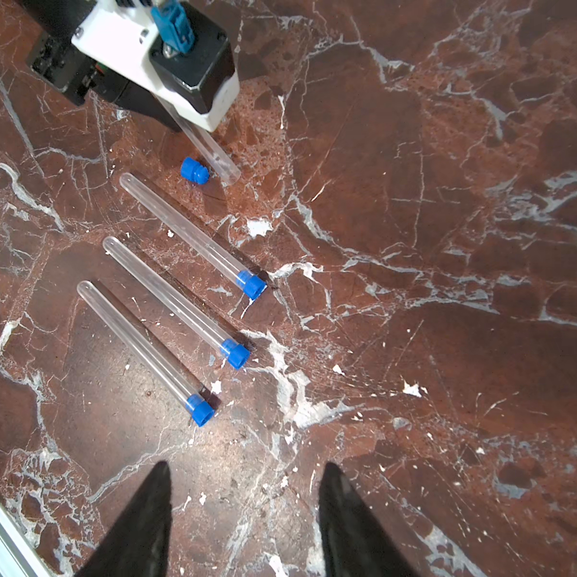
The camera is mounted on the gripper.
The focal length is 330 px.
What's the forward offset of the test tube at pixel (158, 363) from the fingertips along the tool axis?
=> 15.8 cm in the pointing direction.
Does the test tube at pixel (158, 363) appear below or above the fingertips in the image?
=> The test tube at pixel (158, 363) appears above the fingertips in the image.
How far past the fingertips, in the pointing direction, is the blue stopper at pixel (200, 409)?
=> The blue stopper at pixel (200, 409) is 12.2 cm ahead.
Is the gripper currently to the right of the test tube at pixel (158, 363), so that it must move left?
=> yes
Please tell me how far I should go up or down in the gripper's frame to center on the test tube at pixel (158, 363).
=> The TCP, moving up or down in the tool frame to center on the test tube at pixel (158, 363), needs to go 8.7 cm down.
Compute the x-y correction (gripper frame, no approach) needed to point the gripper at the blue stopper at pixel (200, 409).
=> To center the blue stopper at pixel (200, 409) on the tool axis, the gripper moves 3.4 cm to the left and 9.9 cm down.
